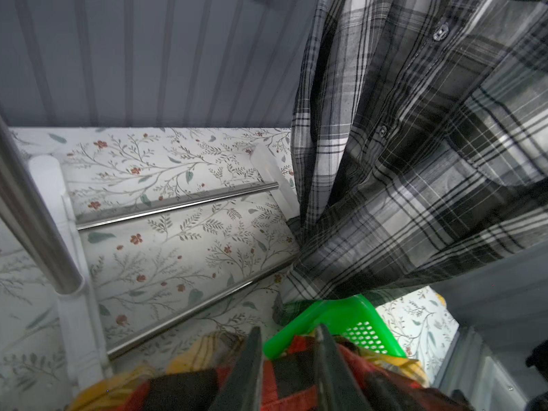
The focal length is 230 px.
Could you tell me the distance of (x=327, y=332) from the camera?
86 mm

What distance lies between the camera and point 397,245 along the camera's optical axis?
0.812 ft

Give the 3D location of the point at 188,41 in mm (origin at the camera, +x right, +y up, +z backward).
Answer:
(-151, 274, -420)

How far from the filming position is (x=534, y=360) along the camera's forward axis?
161mm

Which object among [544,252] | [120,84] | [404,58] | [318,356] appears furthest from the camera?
[544,252]

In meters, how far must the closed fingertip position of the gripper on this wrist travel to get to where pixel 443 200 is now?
0.209

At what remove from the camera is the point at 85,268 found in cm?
29.2

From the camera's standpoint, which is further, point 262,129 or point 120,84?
point 262,129

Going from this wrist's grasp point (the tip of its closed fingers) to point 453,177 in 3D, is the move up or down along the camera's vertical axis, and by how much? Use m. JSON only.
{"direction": "up", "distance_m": 0.075}

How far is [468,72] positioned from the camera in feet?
0.665

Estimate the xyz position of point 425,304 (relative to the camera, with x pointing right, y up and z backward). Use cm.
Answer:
(38.3, -23.3, -55.8)

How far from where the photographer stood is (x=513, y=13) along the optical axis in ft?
0.581

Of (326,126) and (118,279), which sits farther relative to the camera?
(118,279)

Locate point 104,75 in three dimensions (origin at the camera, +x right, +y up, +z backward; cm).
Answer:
(-28.0, 20.2, -39.9)

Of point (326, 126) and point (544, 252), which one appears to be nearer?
point (326, 126)

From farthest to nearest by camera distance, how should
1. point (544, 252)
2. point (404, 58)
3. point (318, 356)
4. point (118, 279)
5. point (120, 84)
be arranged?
point (544, 252)
point (120, 84)
point (118, 279)
point (404, 58)
point (318, 356)

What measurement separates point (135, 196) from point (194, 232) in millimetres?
111

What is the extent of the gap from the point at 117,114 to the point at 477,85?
1.818 feet

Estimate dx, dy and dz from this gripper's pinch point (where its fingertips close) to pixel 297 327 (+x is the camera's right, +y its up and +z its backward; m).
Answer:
(0.025, -0.095, -0.195)

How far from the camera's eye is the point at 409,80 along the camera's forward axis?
24.2cm

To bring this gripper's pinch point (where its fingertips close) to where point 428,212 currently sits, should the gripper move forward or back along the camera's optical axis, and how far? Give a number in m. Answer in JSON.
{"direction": "forward", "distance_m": 0.130}

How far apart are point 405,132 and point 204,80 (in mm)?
414

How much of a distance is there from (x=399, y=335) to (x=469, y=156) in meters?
0.414

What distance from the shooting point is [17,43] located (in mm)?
324

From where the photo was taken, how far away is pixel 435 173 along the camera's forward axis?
0.215m

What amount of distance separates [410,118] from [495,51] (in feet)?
0.256

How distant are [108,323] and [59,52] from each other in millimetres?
363
